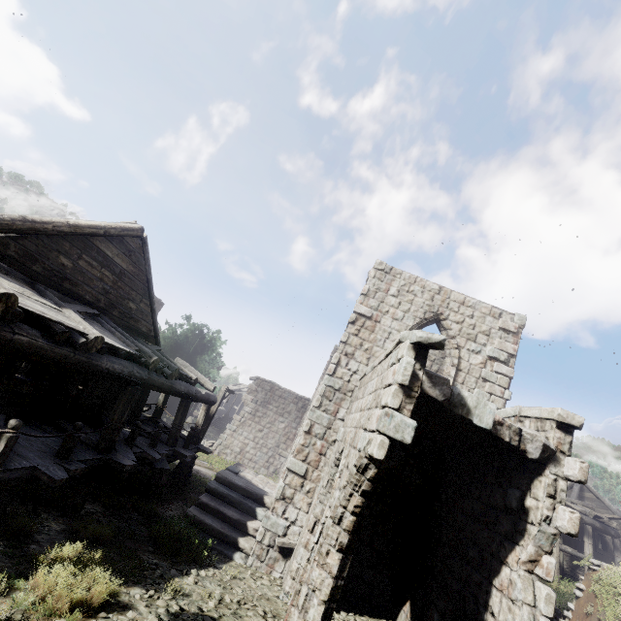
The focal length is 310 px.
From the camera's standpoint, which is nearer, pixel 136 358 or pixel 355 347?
pixel 136 358

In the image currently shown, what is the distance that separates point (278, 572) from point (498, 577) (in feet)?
19.9

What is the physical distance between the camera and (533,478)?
19.2 ft

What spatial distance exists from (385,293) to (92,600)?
10.8m

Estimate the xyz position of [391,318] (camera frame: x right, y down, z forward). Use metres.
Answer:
(3.04, 0.31, 11.66)

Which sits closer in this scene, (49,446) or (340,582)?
(340,582)

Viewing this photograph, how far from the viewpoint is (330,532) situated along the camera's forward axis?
522 centimetres

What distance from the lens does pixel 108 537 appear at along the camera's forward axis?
675cm

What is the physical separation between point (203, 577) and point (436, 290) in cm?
1115

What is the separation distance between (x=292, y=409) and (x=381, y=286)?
50.8 ft

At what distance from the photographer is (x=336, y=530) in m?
5.20

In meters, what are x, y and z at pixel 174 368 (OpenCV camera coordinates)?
(-4.67, 1.98, 10.63)

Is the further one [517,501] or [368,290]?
[368,290]

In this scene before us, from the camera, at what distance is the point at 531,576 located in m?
5.32

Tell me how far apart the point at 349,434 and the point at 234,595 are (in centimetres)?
404

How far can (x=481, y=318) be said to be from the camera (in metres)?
11.7

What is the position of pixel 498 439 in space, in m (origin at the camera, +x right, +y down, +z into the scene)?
(3.43, 2.35, 5.68)

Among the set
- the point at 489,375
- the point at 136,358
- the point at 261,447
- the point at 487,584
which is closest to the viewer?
the point at 487,584

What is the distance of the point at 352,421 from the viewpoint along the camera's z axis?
8.34 m

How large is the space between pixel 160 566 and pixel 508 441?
7.53m

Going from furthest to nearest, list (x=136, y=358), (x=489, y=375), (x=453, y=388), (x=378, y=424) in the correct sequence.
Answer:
(x=489, y=375) > (x=136, y=358) > (x=453, y=388) > (x=378, y=424)

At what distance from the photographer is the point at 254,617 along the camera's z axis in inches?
228

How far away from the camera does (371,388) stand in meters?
7.57
